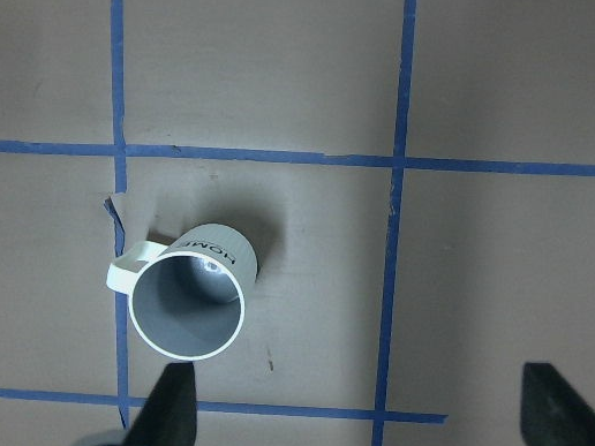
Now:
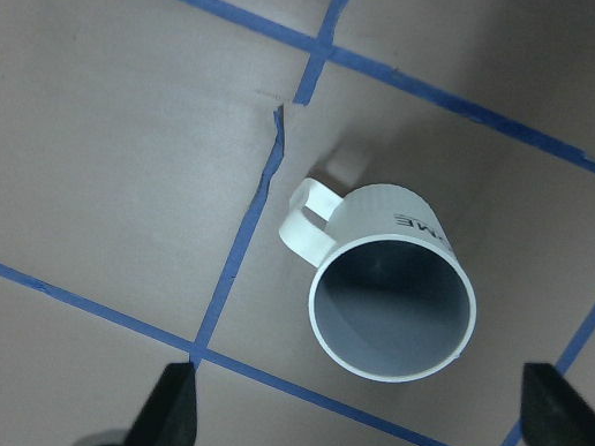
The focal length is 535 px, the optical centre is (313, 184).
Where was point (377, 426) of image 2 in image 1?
[279, 415]
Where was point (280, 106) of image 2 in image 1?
[108, 199]
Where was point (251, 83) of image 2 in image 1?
[83, 190]
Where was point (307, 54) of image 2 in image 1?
[112, 157]
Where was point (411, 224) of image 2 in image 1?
[188, 244]
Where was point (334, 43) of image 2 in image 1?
[127, 143]
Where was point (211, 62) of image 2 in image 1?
[51, 186]
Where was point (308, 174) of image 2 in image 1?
[146, 239]
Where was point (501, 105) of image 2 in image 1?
[253, 143]
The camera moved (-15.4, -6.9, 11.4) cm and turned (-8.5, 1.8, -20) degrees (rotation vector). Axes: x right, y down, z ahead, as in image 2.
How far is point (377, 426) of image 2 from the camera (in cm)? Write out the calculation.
Match in image 1: (279, 415)
Lens distortion: small
Without the rotation = (279, 415) rotated by (8.5, -1.8, 20) degrees = (204, 301)
Disparity in x = 204 - 377 = -173 px
Pixels from centre = 204 - 313 = -109 px
Depth = (focal length * move right - pixels from centre * move ahead) / disparity = (535 * (-15.4) - (-109) * 11.4) / (-173) = (-8239 - (-1242.6)) / (-173) = -6996.4 / (-173) = 40.4 cm
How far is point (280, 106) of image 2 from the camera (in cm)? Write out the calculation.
Match in image 1: (108, 199)
Lens distortion: small
Without the rotation = (108, 199) rotated by (8.5, -1.8, 20) degrees = (107, 44)
Disparity in x = 107 - 280 = -173 px
Pixels from centre = 107 - 313 = -206 px
Depth = (focal length * move right - pixels from centre * move ahead) / disparity = (535 * (-15.4) - (-206) * 11.4) / (-173) = (-8239 - (-2348.4)) / (-173) = -5890.6 / (-173) = 34.0 cm
